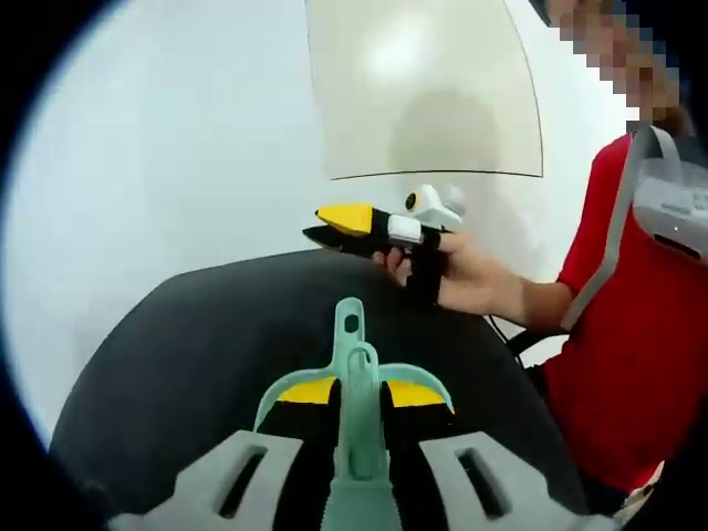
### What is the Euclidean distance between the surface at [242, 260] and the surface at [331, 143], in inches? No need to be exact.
14 inches

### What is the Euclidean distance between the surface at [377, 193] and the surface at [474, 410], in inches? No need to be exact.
18 inches

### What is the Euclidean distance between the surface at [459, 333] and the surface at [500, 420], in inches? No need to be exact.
4 inches

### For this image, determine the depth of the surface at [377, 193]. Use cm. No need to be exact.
49 centimeters

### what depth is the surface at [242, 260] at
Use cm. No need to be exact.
53 centimeters

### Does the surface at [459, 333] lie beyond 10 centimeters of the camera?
Yep

